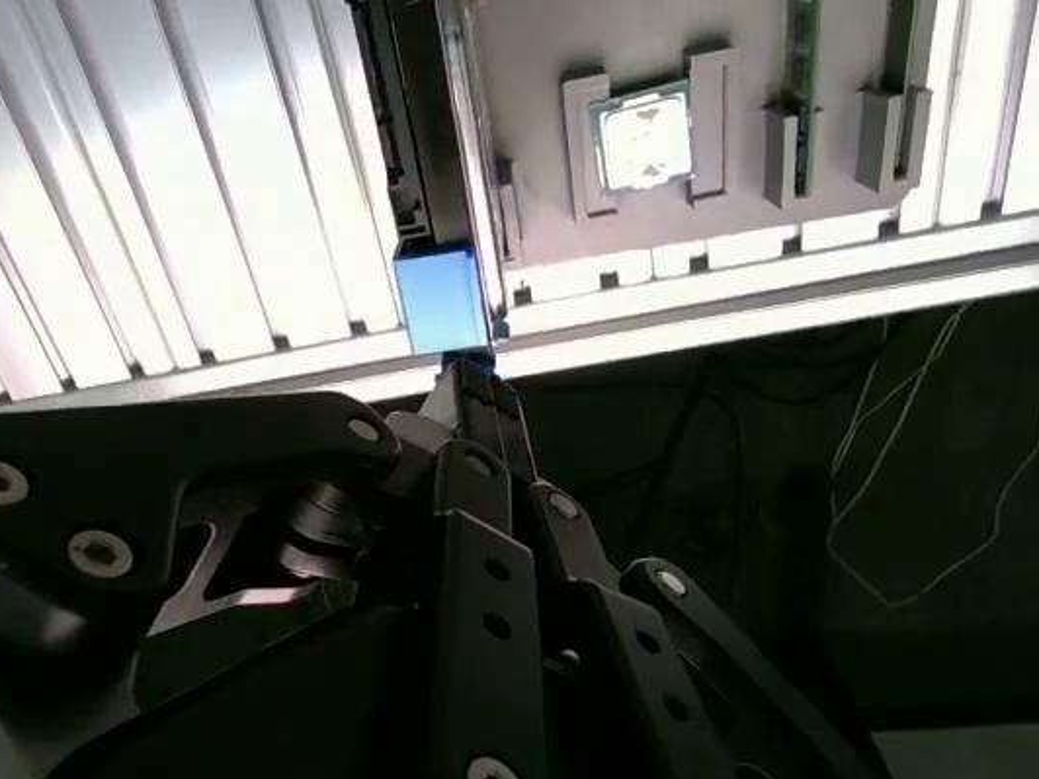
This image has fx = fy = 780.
Question: how far away is the small square silvery chip from the camera in this shot
Measure in centimeters. Leave out the unit.
Answer: 29.8

Question: What width must the gripper clear to close on the small square silvery chip, in centimeters? Leave out the unit.
Answer: 3.7

